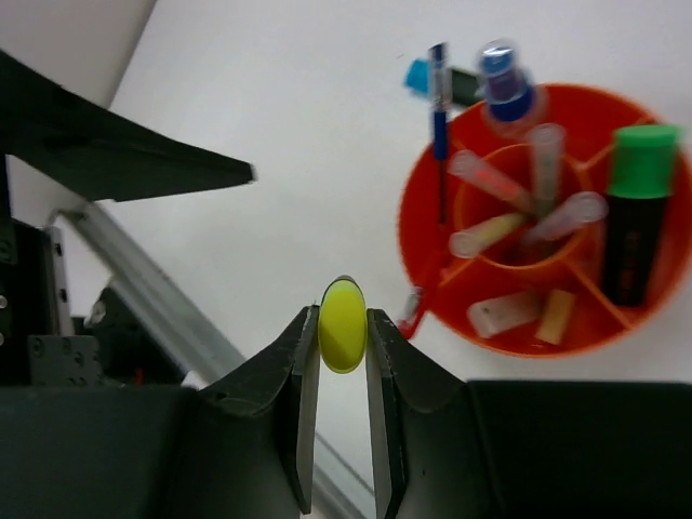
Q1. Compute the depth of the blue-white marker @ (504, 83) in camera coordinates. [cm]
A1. 18.7

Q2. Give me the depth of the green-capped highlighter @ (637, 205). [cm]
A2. 20.8

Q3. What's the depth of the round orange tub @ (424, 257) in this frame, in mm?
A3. 263

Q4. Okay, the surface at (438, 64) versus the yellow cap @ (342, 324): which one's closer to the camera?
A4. yellow cap @ (342, 324)

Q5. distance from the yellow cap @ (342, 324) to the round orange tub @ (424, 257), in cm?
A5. 14.5

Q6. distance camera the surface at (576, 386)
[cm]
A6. 3.4

